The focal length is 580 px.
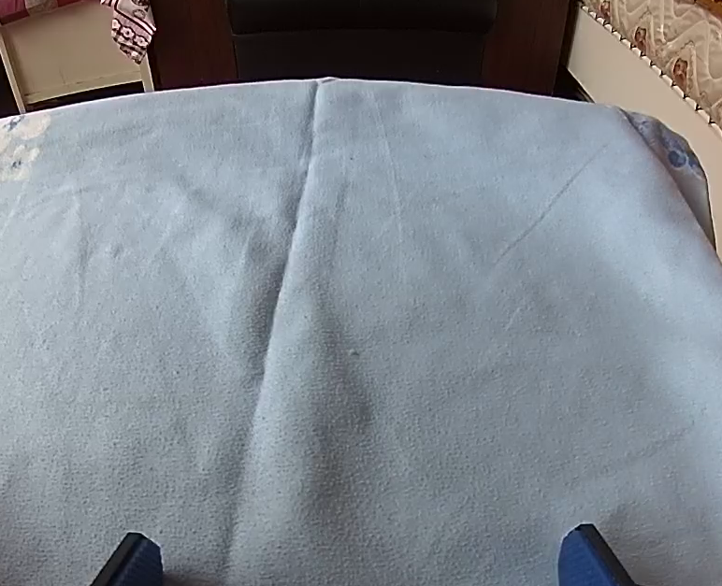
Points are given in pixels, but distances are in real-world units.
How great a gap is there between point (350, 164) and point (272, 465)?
0.411 ft

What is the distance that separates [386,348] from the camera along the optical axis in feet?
0.515

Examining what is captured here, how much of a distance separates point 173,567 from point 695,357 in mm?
151

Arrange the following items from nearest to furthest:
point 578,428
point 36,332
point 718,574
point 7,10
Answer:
1. point 718,574
2. point 578,428
3. point 36,332
4. point 7,10

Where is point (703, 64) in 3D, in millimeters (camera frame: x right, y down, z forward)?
(515, -372, 722)

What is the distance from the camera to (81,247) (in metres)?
0.191

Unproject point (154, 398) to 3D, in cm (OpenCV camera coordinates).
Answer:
(-5.6, 2.7, 14.7)

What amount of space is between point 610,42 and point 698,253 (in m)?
1.073

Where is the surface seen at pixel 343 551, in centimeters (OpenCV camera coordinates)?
(-0.4, 5.6, 11.7)

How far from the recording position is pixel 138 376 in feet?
0.499

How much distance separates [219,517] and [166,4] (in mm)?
1244

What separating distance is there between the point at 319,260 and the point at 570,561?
0.381 ft

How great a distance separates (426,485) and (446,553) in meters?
0.017

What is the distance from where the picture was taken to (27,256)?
7.48 inches

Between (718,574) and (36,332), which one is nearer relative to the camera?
(718,574)

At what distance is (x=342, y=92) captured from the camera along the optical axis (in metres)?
0.239

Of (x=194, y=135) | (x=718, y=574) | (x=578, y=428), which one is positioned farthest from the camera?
(x=194, y=135)

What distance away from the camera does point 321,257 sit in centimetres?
18.3

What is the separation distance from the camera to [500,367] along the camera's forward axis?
0.152 meters

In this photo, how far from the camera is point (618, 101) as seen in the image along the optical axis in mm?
1026

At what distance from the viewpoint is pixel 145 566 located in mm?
100

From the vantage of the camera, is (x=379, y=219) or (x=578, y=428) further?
(x=379, y=219)

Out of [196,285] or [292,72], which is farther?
[292,72]
